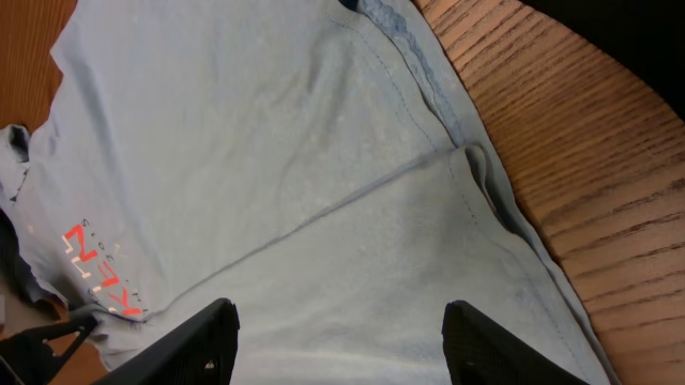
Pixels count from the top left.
the black garment @ <634, 28> side relative to gripper (left/right) ... right
the black garment @ <634, 28> approach depth from fingertips (mm) ... 52
tool-frame up/down offset to the black garment @ <634, 28> (mm) ... 73 up
